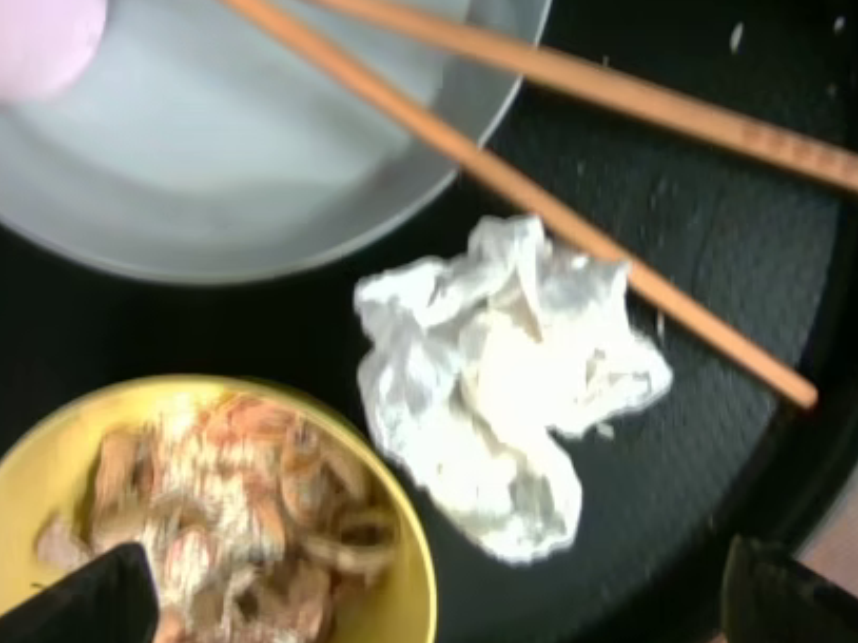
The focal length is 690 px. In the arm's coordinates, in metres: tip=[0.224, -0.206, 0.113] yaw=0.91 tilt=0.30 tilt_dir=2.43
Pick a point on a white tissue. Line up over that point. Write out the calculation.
White tissue: pixel (511, 357)
Going straight down, the gripper lands at: (435, 421)
Error right in the picture ~ 0.020 m
Error up in the picture ~ 0.015 m
Picture right, in the arm's axes = (cos(yaw), sin(yaw)) = (cos(0.91), sin(0.91)) = (0.614, 0.790)
Picture up, in the arm's axes = (-sin(yaw), cos(yaw)) = (-0.790, 0.614)
Move = error right * picture right + error up * picture up = 0.020 * (0.614, 0.790) + 0.015 * (-0.790, 0.614) = (0.000, 0.025) m
Goal = tip + move = (0.224, -0.206) + (0.000, 0.025) = (0.224, -0.181) m
Distance to move = sqrt(0.000**2 + 0.025**2) = 0.025 m
Already lined up (within 0.02 m)? 0.025 >= 0.02, so no
